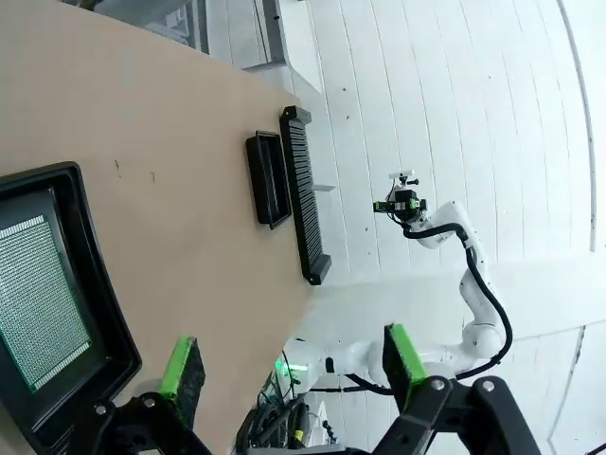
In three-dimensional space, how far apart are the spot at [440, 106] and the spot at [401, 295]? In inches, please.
About 46.3 inches.
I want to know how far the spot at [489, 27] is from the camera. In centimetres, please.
161.1 centimetres or so.
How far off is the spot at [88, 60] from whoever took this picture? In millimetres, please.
255 millimetres, roughly.
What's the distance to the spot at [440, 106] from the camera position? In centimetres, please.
It's roughly 179.2 centimetres from the lens.
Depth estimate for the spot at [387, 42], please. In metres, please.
Depth: 1.775 metres.
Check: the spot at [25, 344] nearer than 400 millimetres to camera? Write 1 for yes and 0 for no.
1
